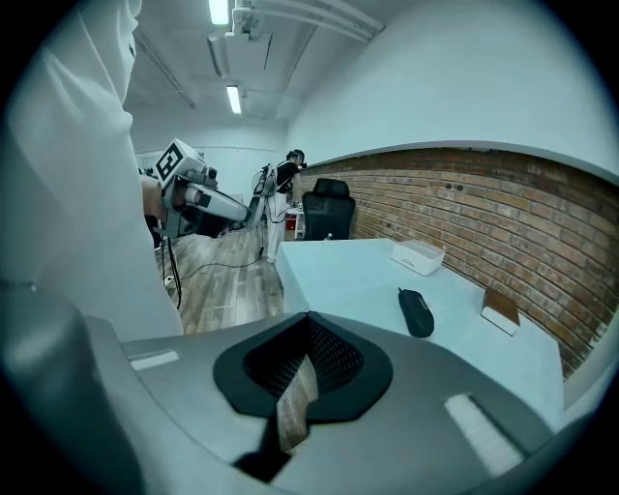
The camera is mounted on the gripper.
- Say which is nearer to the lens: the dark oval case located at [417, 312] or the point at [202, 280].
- The dark oval case located at [417, 312] sits closer.
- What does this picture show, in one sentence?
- A fisheye view from a gripper shows a room with a pale table holding a few small items beside a brick wall, with a person and an office chair in the background.
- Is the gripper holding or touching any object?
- No, the gripper doesn't appear to be holding or touching any object.
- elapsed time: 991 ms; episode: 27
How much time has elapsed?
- The elapsed time is 991 ms.
